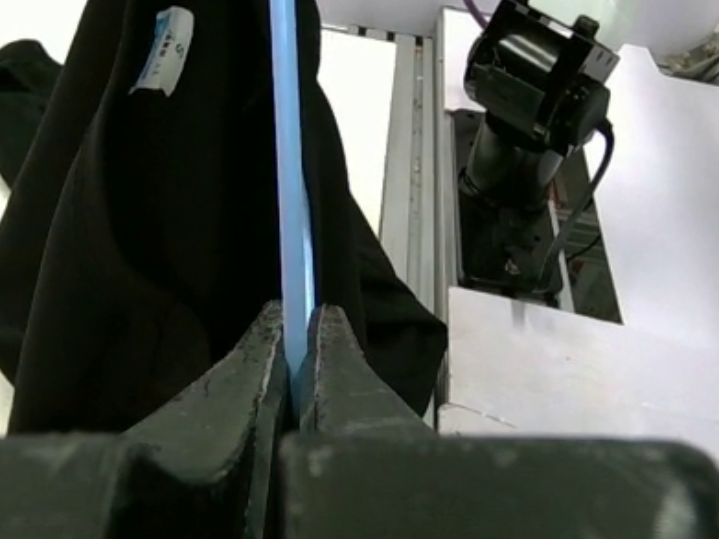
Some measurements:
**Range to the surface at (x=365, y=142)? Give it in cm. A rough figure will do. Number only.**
57

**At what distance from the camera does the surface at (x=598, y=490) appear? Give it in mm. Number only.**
33

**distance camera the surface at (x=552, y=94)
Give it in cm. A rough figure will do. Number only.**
43

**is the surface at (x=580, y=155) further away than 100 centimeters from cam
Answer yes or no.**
No.

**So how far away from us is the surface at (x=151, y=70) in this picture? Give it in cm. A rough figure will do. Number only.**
20

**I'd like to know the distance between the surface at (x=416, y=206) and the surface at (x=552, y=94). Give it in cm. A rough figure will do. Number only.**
14

